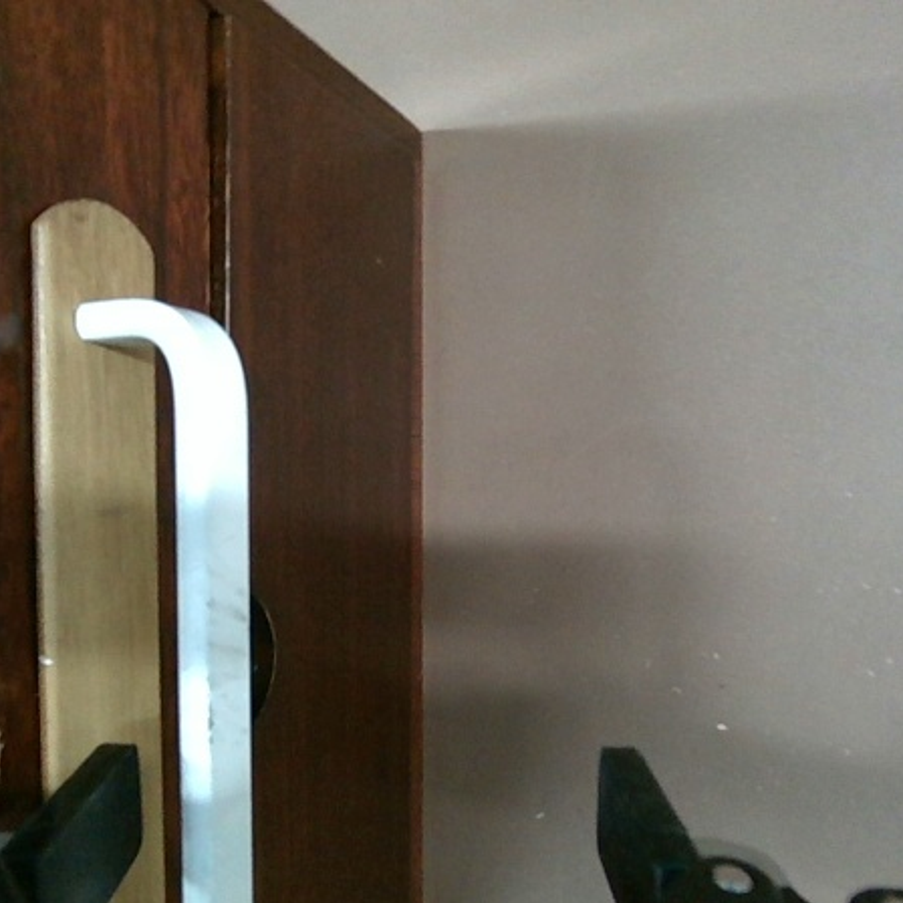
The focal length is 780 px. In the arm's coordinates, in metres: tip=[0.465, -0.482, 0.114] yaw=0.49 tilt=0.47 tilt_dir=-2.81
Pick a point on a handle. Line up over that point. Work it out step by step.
Handle: pixel (212, 438)
Going straight down, the gripper lands at: (542, 664)
Offset right in the picture ≈ -0.010 m
Offset up in the picture ≈ 0.072 m
Picture right, in the arm's axes = (cos(yaw), sin(yaw)) = (cos(0.49), sin(0.49)) = (0.882, 0.471)
Picture up, in the arm's axes = (-sin(yaw), cos(yaw)) = (-0.471, 0.882)
Move = offset right × picture right + offset up × picture up = -0.010 × (0.882, 0.471) + 0.072 × (-0.471, 0.882) = (-0.043, 0.059) m
New position = tip + move = (0.465, -0.482) + (-0.043, 0.059) = (0.422, -0.423) m
Length of the move = √((-0.043)² + 0.059²) = 0.073 m
Lined up already (within 0.02 m)? 0.073 ≥ 0.02, so no
